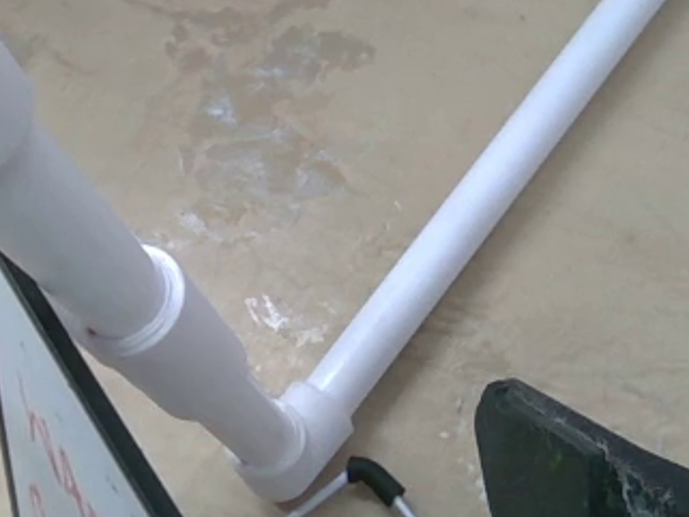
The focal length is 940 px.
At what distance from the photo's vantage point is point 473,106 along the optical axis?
49.1cm

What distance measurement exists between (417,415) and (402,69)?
19.5 centimetres

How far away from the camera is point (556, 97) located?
452 mm

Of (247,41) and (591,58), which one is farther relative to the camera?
(247,41)

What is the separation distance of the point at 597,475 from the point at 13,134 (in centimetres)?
11.9

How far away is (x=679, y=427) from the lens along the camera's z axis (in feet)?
1.29

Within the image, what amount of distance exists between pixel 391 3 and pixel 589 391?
0.817 feet

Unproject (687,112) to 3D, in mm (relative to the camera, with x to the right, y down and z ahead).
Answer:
(160, -68, 467)

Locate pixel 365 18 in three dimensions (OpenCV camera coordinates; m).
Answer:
(0.010, -0.134, 0.533)

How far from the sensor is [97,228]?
0.688 feet

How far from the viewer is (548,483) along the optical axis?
0.394 feet

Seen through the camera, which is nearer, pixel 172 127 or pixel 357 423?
pixel 357 423

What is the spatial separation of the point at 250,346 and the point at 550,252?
0.14 metres

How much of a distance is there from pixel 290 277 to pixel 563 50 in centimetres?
18.4

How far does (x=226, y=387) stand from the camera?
289 millimetres

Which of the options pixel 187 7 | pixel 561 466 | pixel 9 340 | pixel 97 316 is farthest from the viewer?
pixel 187 7

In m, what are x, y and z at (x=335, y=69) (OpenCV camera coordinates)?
(-0.006, -0.103, 0.519)

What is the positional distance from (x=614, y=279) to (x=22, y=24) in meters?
0.39

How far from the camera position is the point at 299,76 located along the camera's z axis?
0.52 m

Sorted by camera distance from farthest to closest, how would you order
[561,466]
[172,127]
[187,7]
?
1. [187,7]
2. [172,127]
3. [561,466]

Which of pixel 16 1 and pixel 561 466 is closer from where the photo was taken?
pixel 561 466

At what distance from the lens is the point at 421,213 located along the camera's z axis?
1.525 ft

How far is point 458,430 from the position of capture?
1.338ft
